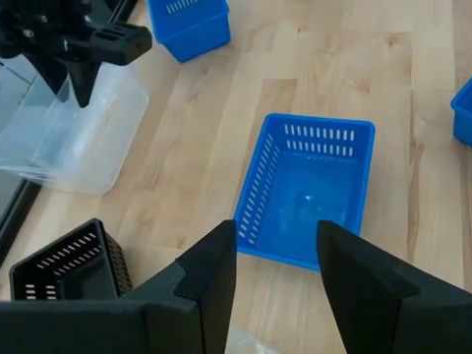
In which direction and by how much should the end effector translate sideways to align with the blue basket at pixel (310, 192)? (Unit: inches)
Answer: right by 2.2 inches
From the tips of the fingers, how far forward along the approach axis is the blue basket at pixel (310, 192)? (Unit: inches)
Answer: 9.1 inches
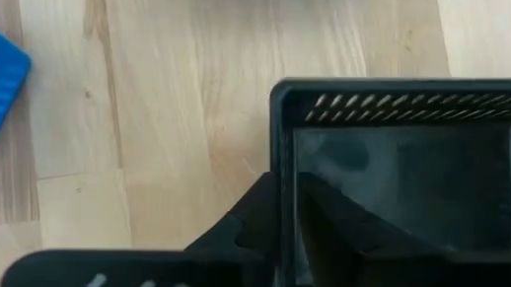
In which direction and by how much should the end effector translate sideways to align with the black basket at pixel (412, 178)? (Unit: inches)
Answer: right by 2.8 inches
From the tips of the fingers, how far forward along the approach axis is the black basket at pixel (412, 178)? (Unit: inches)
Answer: 2.0 inches
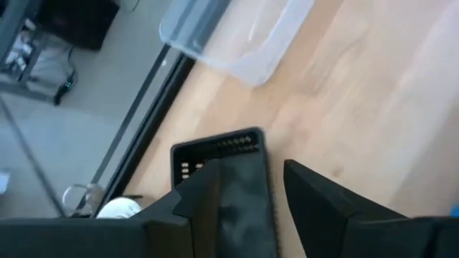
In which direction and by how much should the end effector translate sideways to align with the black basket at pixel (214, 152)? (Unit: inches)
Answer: left by 1.2 inches
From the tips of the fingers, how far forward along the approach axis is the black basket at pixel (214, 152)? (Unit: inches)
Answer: 6.2 inches
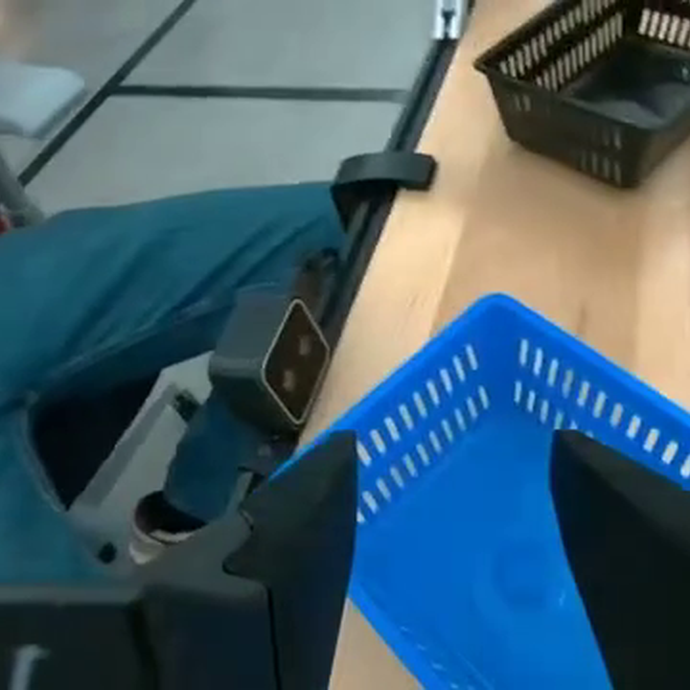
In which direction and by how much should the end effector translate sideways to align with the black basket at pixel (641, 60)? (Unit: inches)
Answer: right by 5.9 inches
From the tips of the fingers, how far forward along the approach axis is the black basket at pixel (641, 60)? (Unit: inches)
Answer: 13.6 inches
